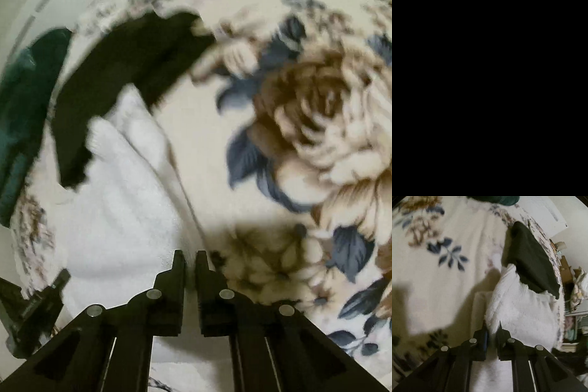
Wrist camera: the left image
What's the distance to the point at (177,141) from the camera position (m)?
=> 0.175
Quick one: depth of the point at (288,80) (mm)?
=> 127
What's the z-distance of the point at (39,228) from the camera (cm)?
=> 40.6
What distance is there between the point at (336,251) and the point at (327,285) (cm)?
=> 2.6
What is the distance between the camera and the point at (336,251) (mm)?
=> 105
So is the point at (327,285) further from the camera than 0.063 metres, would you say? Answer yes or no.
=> Yes
